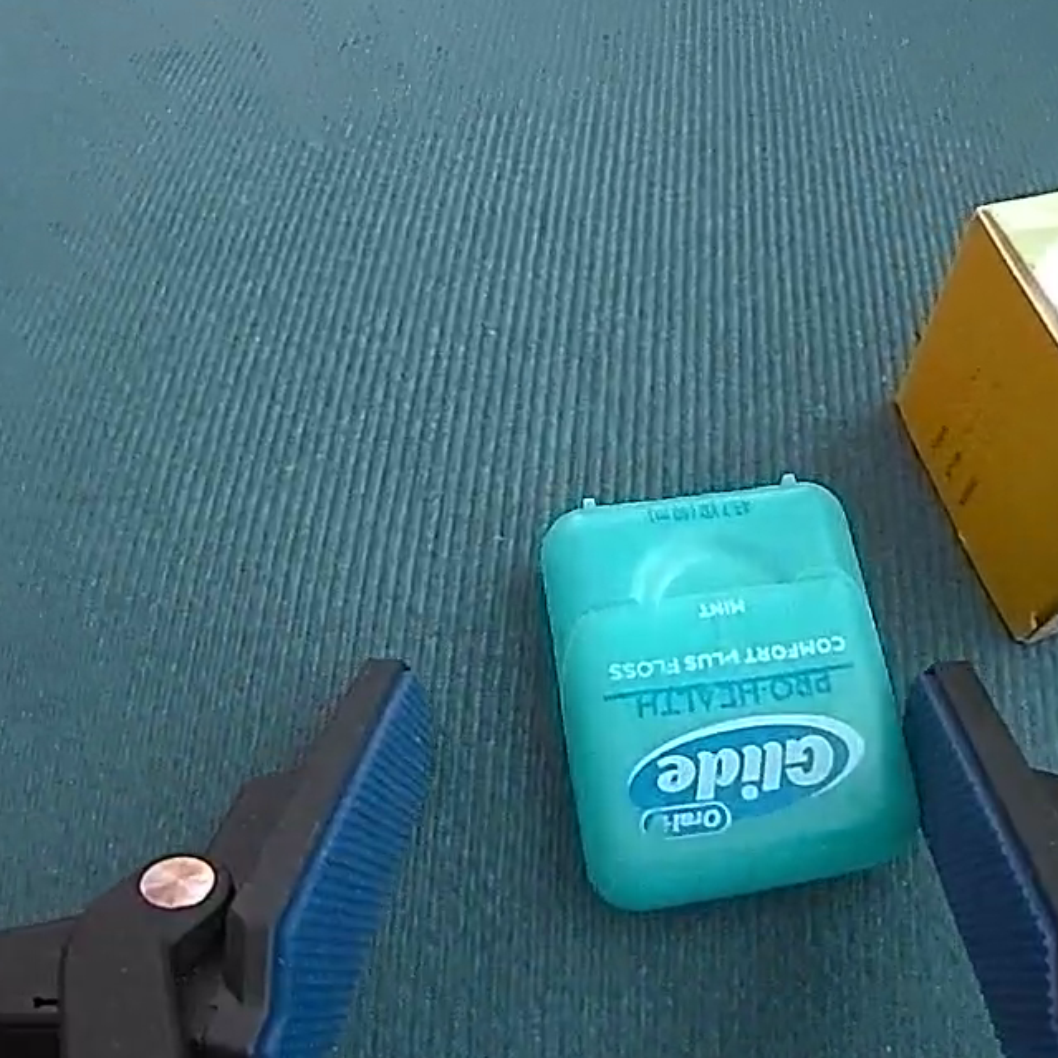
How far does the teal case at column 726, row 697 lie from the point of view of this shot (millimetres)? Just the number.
112
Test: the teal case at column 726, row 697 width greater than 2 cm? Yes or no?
yes
